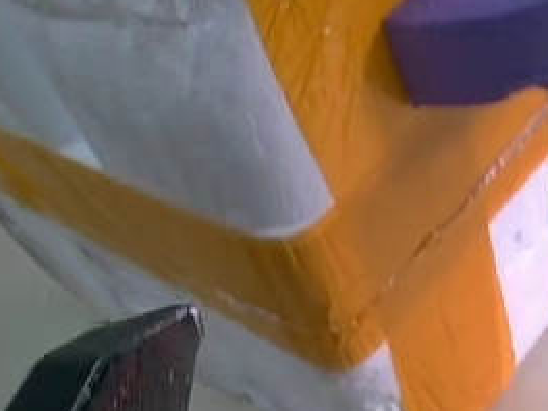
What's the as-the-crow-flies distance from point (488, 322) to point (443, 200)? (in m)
Roughly 0.072 meters in a straight line.

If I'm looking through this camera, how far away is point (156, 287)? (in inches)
11.3 inches from the camera.

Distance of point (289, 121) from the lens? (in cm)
It's about 14.8 centimeters away.

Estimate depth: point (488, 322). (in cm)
Estimated at 25.9 centimeters.

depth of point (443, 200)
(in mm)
Somewhere near 206 millimeters.

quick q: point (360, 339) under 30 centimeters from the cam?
yes

